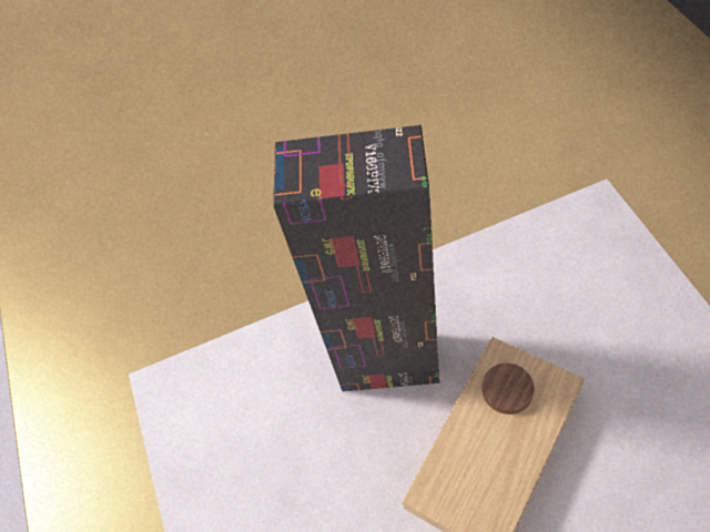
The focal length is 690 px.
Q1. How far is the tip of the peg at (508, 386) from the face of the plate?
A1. 0.7cm

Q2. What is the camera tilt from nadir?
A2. 33 deg

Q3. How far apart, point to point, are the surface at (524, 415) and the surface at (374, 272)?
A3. 15.2cm

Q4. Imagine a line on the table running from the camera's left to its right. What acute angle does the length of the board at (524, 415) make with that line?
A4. 59 deg

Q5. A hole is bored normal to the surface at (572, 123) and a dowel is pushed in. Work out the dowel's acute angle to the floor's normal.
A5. 0 deg

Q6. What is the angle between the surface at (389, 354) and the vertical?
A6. 0 deg

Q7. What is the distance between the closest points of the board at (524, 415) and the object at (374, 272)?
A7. 1.8cm

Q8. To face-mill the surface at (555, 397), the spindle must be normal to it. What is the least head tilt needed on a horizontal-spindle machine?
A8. 90 deg

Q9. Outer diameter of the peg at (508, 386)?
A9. 3.1cm

